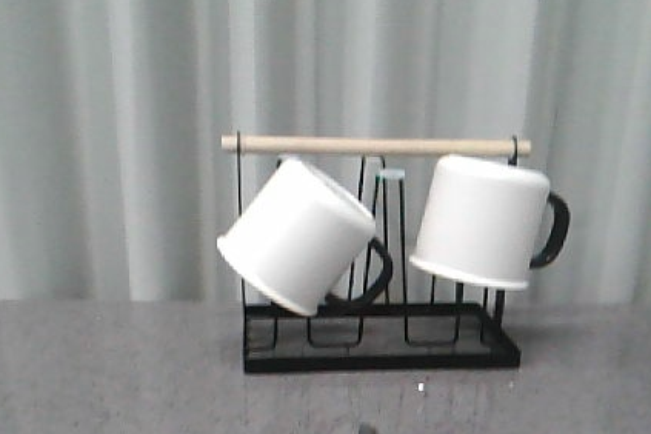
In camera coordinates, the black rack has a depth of 68cm.
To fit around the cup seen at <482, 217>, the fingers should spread 9cm.
